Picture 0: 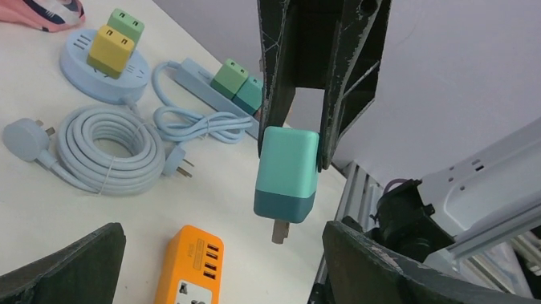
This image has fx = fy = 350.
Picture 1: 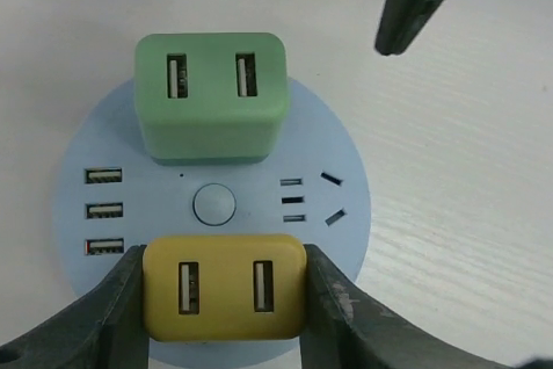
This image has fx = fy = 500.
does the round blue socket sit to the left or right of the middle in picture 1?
left
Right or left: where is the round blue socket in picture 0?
left
